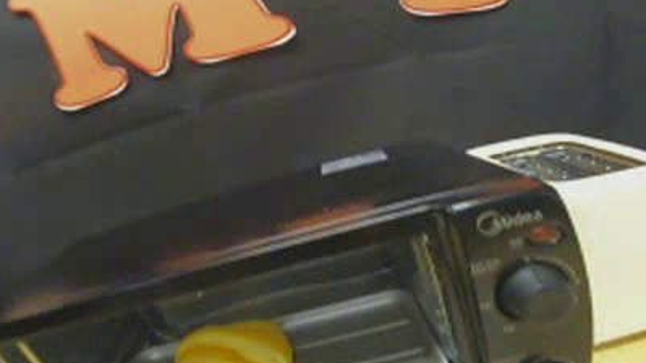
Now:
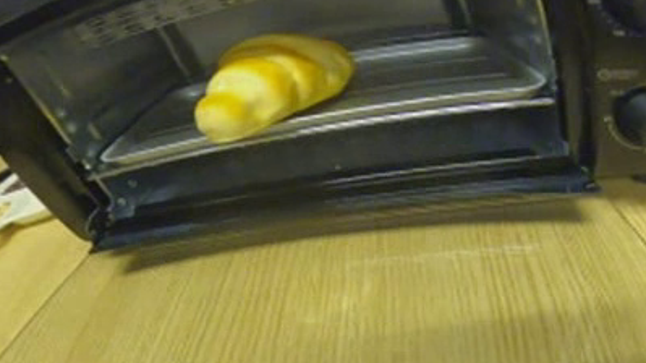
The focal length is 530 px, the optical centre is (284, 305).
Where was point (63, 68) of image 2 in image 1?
[45, 356]
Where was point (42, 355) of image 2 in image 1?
out of view
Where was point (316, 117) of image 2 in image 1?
out of view
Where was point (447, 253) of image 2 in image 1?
out of view
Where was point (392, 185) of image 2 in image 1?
out of view
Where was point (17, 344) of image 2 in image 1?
out of view
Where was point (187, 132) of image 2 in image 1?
out of view
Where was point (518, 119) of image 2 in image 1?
out of view
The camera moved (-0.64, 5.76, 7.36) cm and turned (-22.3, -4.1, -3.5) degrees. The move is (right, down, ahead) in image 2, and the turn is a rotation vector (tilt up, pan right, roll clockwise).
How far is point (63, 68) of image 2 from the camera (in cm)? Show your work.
Same point in image 1: (45, 356)
Lens distortion: too large to triangulate
Estimated depth ≈ 28.1 cm
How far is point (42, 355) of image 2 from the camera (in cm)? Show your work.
Same point in image 1: out of view, so can't triangulate
Estimated depth ≈ 30.2 cm
